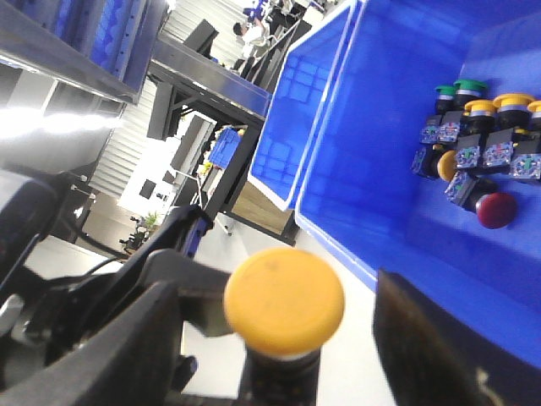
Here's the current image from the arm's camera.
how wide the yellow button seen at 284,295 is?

That'd be about 37 millimetres.

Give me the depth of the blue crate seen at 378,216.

Estimated at 576 millimetres.

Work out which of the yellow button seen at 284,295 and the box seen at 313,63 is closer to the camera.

The yellow button is in front.

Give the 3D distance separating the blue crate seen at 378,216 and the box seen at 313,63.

Just about 512 millimetres.

